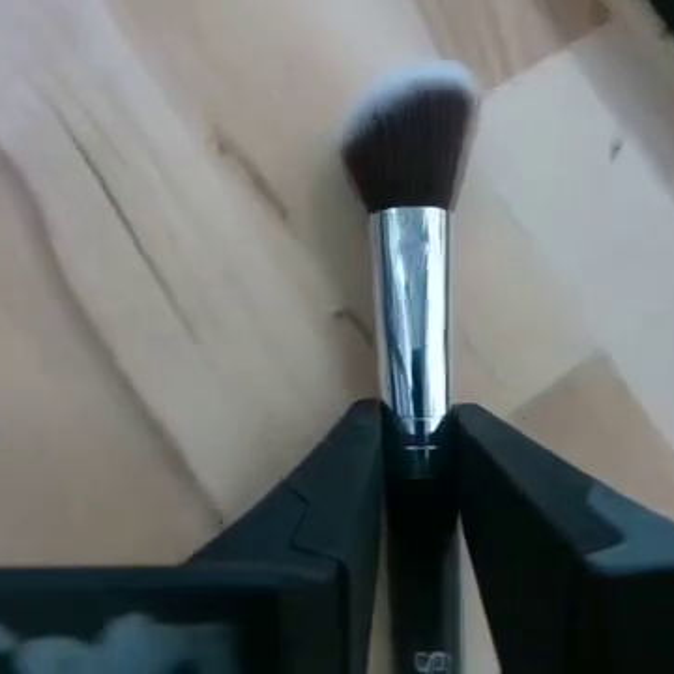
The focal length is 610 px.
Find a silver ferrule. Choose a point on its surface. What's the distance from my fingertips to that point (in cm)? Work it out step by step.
Where the fingertips would meet: pixel (428, 435), depth ≈ 10.9 cm
Silver ferrule: pixel (412, 264), depth ≈ 9.8 cm
Forward = object depth − fingertip depth = 9.8 − 10.9 = -1.1 cm
Right of the fingertips ≈ -0.4 cm
Down from the fingertips ≈ -2.9 cm
Straight-line distance = √(forward² + right² + down²) = √((-1.1)² + (-0.4)² + (-2.9)²) = 3.1 cm
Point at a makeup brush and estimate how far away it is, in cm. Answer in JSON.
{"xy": [416, 113], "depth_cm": 10.1}
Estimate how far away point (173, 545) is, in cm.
10.0
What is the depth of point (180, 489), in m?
0.10
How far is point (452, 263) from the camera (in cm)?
11.0
